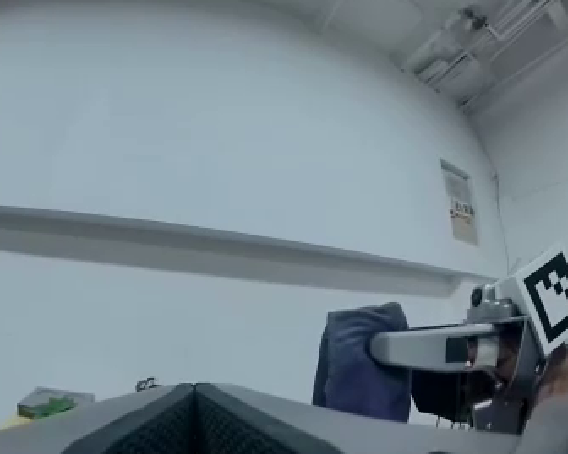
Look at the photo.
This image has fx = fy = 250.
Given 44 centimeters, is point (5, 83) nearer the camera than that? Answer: no
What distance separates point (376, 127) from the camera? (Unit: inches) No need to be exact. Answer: Somewhere near 61 inches.
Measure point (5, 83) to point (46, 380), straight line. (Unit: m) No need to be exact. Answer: Roughly 1.34 meters.
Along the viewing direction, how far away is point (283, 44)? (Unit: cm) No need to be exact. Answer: 140 centimeters or so.
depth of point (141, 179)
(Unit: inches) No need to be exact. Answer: It's roughly 32 inches from the lens.
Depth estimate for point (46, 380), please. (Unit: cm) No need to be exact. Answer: Around 57 centimeters.
